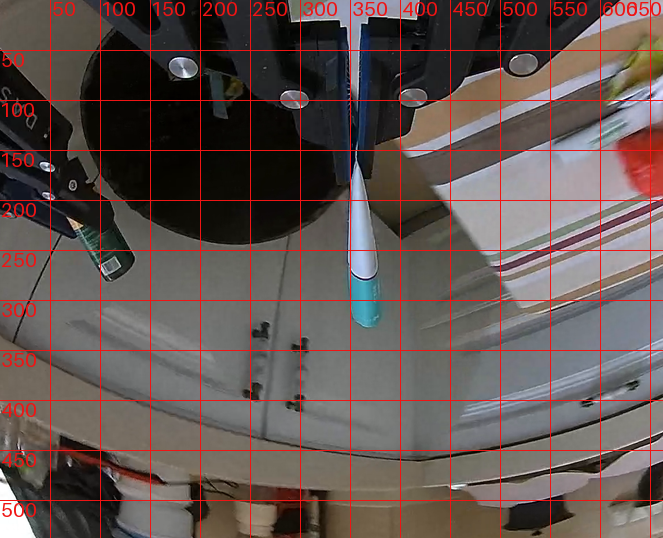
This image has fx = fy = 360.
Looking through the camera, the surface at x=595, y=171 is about 194 mm away.
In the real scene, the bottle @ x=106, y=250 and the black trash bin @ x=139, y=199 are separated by 220 mm, point to point.
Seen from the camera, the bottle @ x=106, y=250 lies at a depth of 163 mm.
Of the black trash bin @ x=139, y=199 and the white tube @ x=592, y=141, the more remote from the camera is the black trash bin.
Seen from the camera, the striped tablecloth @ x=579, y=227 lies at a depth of 241 mm.
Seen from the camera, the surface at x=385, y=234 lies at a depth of 969 mm.
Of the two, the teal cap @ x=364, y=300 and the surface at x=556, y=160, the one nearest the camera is the teal cap @ x=364, y=300.
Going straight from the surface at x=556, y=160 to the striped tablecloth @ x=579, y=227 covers 85 mm.
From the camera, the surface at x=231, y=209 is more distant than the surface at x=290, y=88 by 320 mm.
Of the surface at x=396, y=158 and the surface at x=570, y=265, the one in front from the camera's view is the surface at x=570, y=265.
